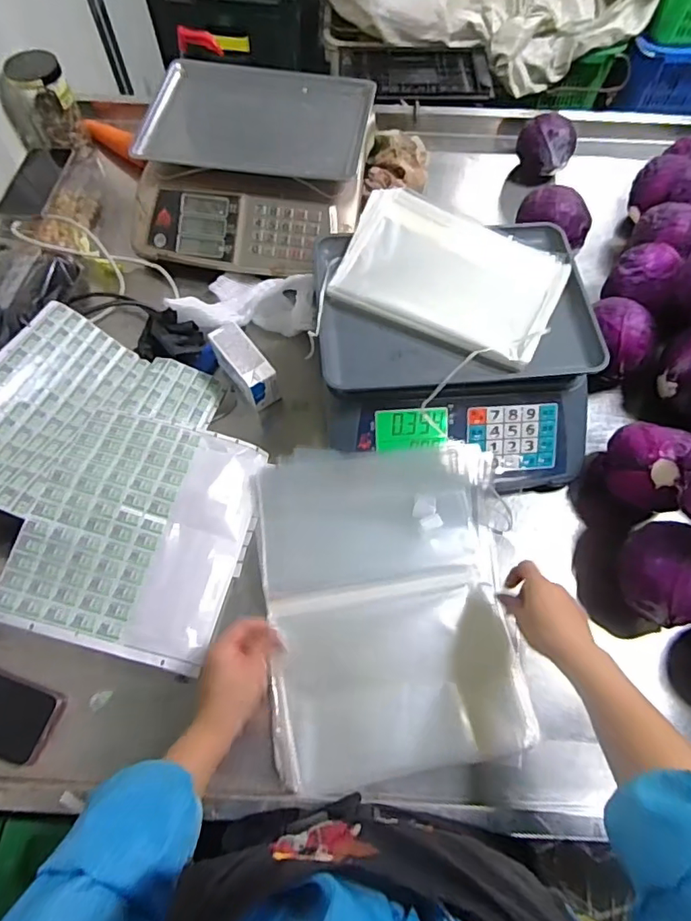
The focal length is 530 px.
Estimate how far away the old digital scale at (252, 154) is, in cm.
85.6
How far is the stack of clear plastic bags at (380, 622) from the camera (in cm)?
60.6
